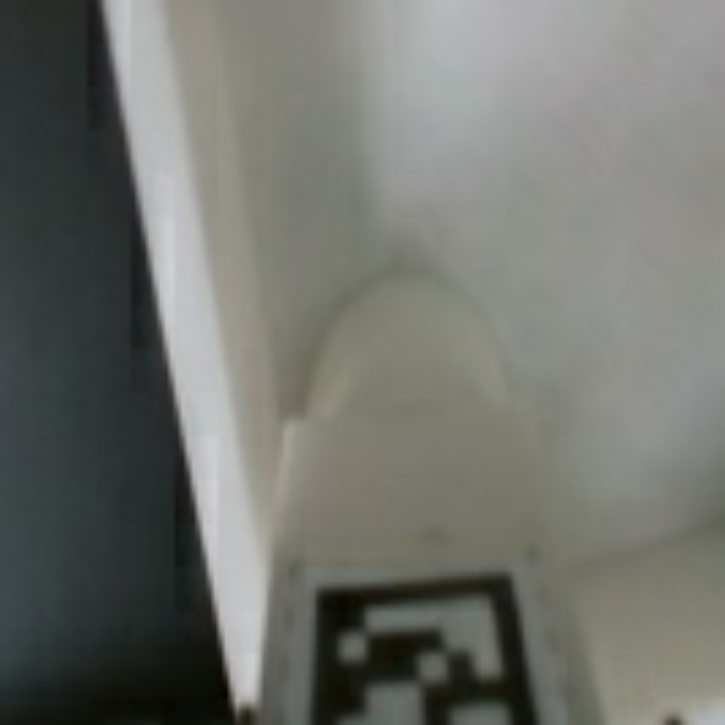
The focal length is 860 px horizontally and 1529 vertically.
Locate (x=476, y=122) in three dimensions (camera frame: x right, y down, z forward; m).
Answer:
(0.017, -0.020, 0.126)

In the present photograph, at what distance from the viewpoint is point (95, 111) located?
12.9cm

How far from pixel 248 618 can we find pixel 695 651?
0.064 meters

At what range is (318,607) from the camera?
0.251 feet

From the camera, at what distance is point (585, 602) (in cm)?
13.6

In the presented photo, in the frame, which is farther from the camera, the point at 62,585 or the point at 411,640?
the point at 62,585

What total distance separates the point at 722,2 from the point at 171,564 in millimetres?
99

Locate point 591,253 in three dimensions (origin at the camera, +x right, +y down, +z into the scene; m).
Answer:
(0.035, -0.009, 0.131)

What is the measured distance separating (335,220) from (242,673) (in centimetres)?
4.0

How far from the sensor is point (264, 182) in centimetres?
12.9

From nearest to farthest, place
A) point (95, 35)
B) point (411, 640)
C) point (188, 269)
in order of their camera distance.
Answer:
point (411, 640)
point (188, 269)
point (95, 35)

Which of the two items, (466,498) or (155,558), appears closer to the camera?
(466,498)

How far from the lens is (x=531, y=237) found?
0.130 meters

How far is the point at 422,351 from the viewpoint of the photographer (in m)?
0.124

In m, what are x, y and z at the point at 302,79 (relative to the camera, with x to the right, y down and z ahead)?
(-0.009, -0.023, 0.126)

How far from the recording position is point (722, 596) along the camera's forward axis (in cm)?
12.9

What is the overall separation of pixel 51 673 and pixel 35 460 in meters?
0.023

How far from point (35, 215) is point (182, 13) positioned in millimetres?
39

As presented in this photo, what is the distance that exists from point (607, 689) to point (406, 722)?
0.066 meters

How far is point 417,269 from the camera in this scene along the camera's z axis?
0.131m

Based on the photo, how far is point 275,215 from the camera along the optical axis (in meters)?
0.130

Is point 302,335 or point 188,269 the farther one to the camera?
point 302,335

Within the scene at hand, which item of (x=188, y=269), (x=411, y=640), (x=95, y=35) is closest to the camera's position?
(x=411, y=640)
